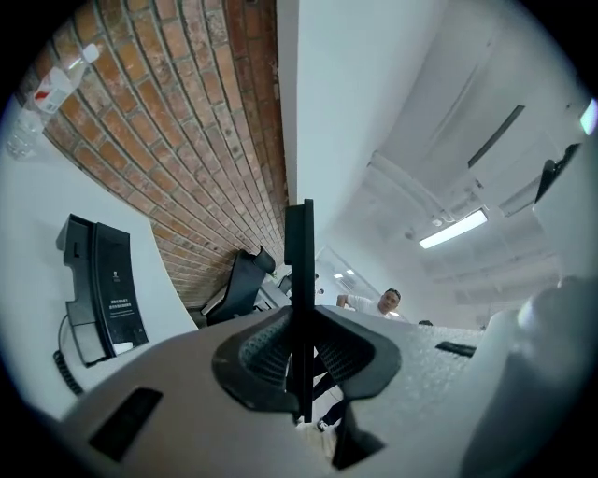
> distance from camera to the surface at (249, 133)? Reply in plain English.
That's 50.5 cm.
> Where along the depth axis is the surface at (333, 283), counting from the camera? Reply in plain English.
503.6 cm.
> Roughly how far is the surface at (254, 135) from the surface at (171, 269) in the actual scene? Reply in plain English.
Somewhere around 86.0 cm.
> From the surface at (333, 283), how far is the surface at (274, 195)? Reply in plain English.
roughly 472.2 cm
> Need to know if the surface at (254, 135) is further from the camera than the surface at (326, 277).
no
